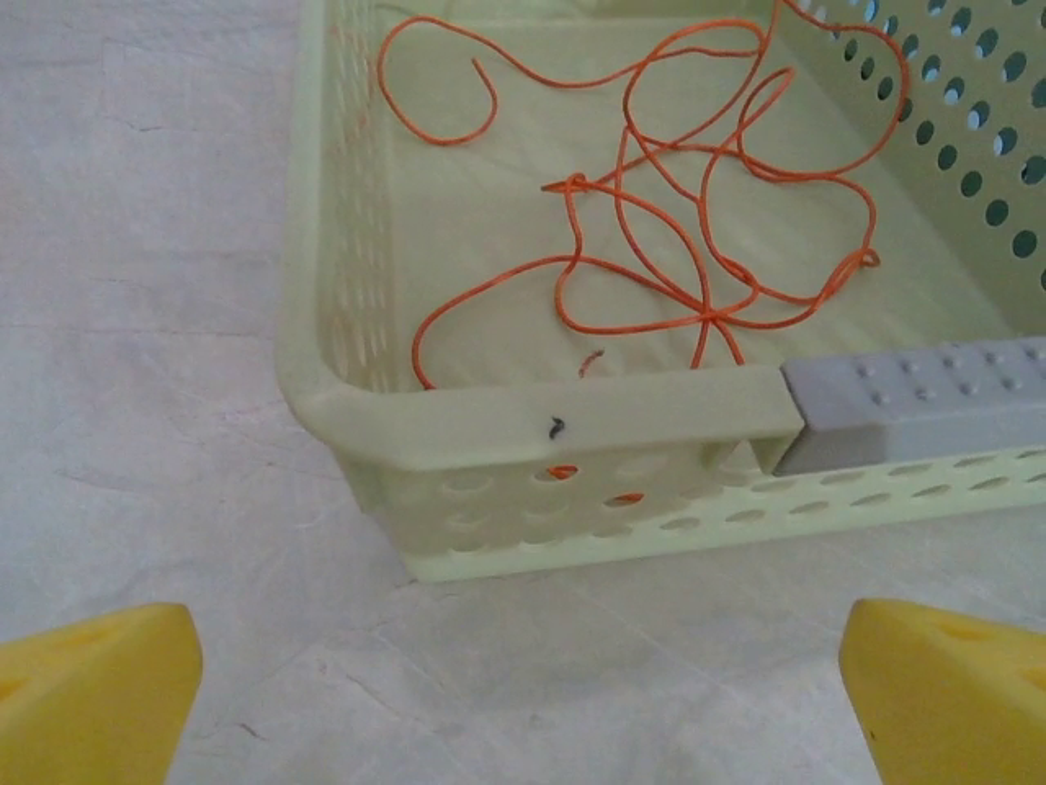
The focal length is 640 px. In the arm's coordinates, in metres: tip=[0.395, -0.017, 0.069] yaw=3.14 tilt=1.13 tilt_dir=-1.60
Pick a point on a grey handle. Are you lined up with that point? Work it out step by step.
Grey handle: pixel (916, 401)
Spot straight below the gripper: (503, 718)
Gap right in the picture ≈ 0.049 m
Gap up in the picture ≈ 0.019 m
Picture right, in the arm's axes = (cos(yaw), sin(yaw)) = (cos(3.14), sin(3.14)) = (-1.000, 0.002)
Picture up, in the arm's axes = (-sin(yaw), cos(yaw)) = (-0.002, -1.000)
Move = gap right × picture right + gap up × picture up = 0.049 × (-1.000, 0.002) + 0.019 × (-0.002, -1.000) = (-0.049, -0.019) m
Target = tip + move = (0.395, -0.017) + (-0.049, -0.019) = (0.346, -0.036) m
Distance to move = √((-0.049)² + (-0.019)²) = 0.053 m
Lined up (within 0.02 m)? 0.053 ≥ 0.02, so no
